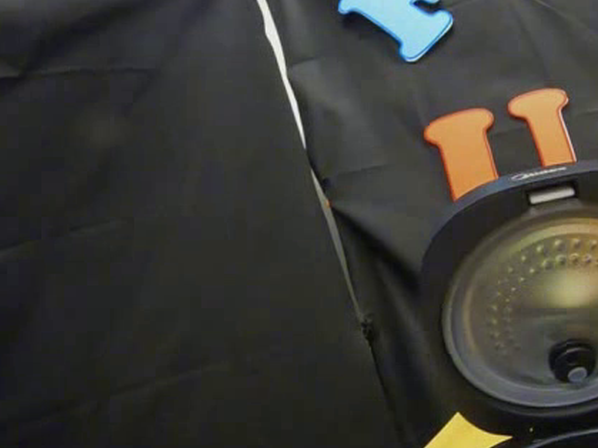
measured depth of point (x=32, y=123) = 736 mm
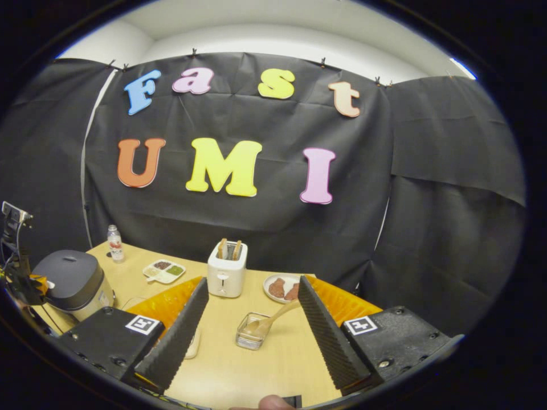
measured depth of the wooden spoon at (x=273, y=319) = 365 mm
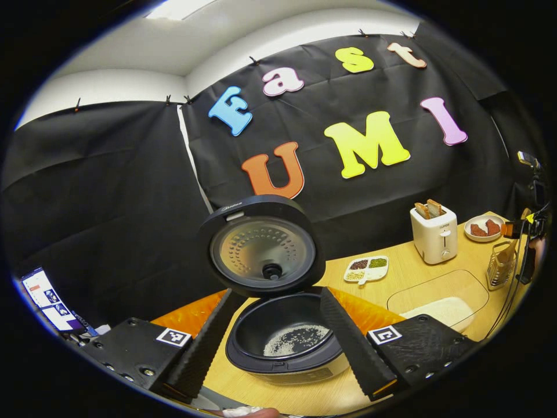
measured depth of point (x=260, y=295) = 356 mm
